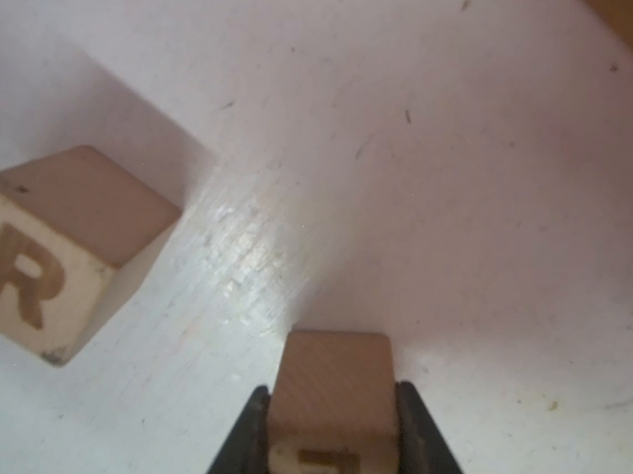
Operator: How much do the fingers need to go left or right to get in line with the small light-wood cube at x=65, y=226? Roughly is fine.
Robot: Left: 5 centimeters
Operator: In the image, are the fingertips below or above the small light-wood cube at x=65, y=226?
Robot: Below
